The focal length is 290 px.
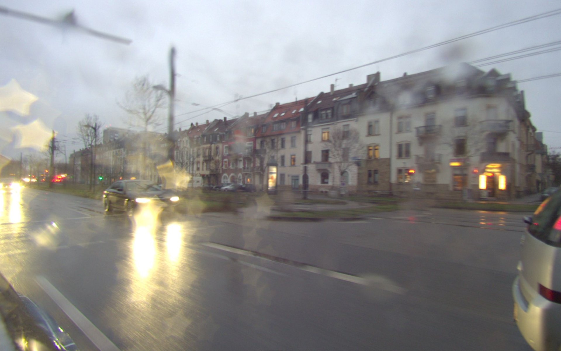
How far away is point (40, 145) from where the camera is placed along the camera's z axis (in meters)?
46.4

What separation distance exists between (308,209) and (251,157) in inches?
147

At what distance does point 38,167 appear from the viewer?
56402 millimetres

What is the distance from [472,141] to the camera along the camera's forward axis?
109ft

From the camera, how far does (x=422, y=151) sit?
37.1 metres

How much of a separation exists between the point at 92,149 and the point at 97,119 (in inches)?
115

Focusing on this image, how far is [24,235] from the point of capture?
7.28 meters

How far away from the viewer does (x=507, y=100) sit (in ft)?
112

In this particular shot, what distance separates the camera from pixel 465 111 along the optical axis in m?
34.2

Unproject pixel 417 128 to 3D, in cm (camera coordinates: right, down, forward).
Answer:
(1831, -578, 3761)

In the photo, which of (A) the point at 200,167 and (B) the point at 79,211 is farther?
(A) the point at 200,167

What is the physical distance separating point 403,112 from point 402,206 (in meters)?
26.6

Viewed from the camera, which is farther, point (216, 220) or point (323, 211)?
point (323, 211)

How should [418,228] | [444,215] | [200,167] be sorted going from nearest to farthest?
[418,228] → [444,215] → [200,167]

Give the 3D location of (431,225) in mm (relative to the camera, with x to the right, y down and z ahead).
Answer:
(4848, 1535, 9095)

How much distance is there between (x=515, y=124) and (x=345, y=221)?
40.9 metres

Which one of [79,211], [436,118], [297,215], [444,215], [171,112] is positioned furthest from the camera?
[436,118]

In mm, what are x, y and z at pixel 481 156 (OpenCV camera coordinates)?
(23096, -1922, 32835)

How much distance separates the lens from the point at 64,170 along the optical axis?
37.8 metres

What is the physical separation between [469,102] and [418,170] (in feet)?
30.9

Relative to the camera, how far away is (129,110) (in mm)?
18623

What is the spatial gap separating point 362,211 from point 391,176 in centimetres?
2954

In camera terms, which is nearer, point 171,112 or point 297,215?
point 297,215
